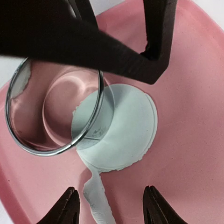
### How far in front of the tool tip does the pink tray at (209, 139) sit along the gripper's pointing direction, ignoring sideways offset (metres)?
The approach-axis offset between the TCP and the pink tray at (209, 139) is 0.014 metres.

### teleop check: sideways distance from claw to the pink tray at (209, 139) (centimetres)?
The lateral move that lines the hand up with the pink tray at (209, 139) is 6.3 centimetres right.

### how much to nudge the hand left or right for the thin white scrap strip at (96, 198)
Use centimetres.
Laterally, the thin white scrap strip at (96, 198) lies away from the gripper tips by 1.3 centimetres left.

